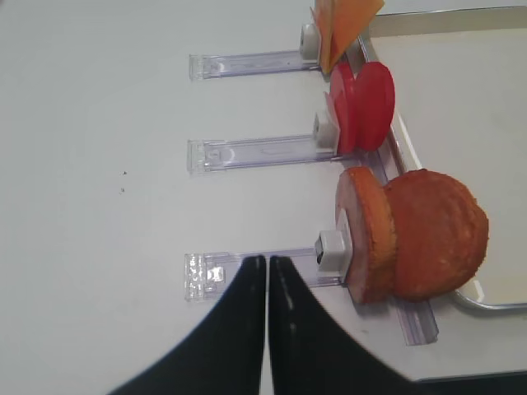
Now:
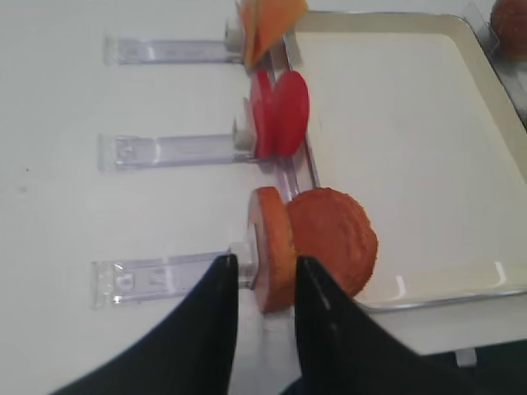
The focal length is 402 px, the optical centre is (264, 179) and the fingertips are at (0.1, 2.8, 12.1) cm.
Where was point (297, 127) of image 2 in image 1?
[383, 115]
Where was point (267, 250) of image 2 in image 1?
[362, 228]
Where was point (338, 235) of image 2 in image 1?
[439, 215]
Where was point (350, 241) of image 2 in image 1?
[455, 220]
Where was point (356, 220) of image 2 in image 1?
[460, 197]
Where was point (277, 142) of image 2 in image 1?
[361, 134]
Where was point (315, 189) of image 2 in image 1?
[408, 173]
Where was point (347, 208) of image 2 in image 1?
[448, 186]
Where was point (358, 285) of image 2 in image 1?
[469, 269]
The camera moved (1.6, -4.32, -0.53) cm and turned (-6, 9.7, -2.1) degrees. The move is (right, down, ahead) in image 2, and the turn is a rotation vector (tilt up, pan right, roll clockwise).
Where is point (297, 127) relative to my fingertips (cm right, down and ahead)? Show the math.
In image 1: (383, 115)
Lens distortion: small
Without the rotation = (383, 115) rotated by (6, -9.7, 2.1) degrees = (317, 77)
Disparity in y = 77 − 127 = -50 px
Pixels from centre = 77 − 179 = -102 px
Depth = (focal length × move down − pixels from centre × move ahead) / disparity = (402 × (-4.32) − (-102) × (-0.53)) / (-50) = (-1736.64 − 54.06) / (-50) = -1790.7 / (-50) = 35.8 cm
Right of the camera = (x − centre x) × depth / focal length = (297 − 264) × 35.8 / 402 = 2.9 cm
Down from the camera = (y − centre y) × depth / focal length = (127 − 179) × 35.8 / 402 = -4.6 cm
From the fingertips = (right, down, depth) − fingertips = (2.9, -4.6, 35.8) − (0.1, 2.8, 12.1) = (2.8, -7.4, 23.7) cm
If I closed now, would that point be between the fingertips? no
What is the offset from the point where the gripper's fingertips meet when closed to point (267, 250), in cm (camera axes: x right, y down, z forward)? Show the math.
In image 1: (362, 228)
Lens distortion: small
Without the rotation = (362, 228) rotated by (6, -9.7, 2.1) degrees = (291, 187)
Disparity in y = 187 − 250 = -63 px
Pixels from centre = 187 − 179 = 8 px
Depth = (focal length × move down − pixels from centre × move ahead) / disparity = (402 × (-4.32) − 8 × (-0.53)) / (-63) = (-1736.64 − (-4.24)) / (-63) = -1732.4 / (-63) = 27.5 cm
Right of the camera = (x − centre x) × depth / focal length = (267 − 264) × 27.5 / 402 = 0.2 cm
Down from the camera = (y − centre y) × depth / focal length = (250 − 179) × 27.5 / 402 = 4.9 cm
From the fingertips = (right, down, depth) − fingertips = (0.2, 4.9, 27.5) − (0.1, 2.8, 12.1) = (0.1, 2.1, 15.4) cm
If I closed now, would that point be between the fingertips? no
